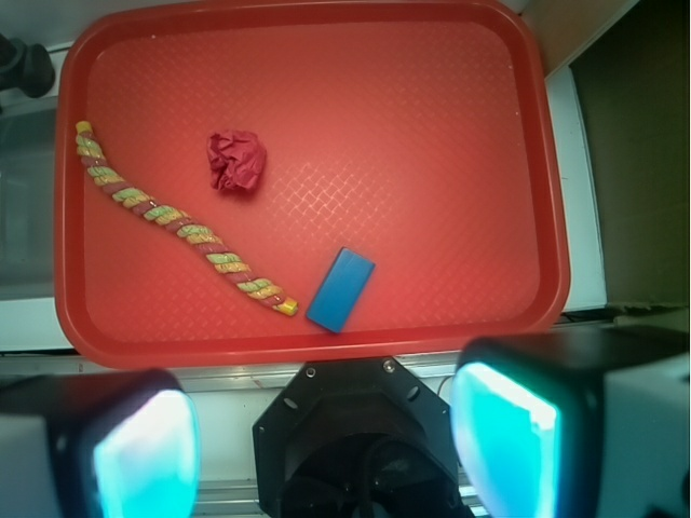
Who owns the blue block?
Can't tell from the photo

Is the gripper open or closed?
Open

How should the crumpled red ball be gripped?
Gently, to avoid squashing it

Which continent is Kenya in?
Africa

For the log: distance between the tray seen at 432,162 and the blue block seen at 340,289?
13.2 centimetres

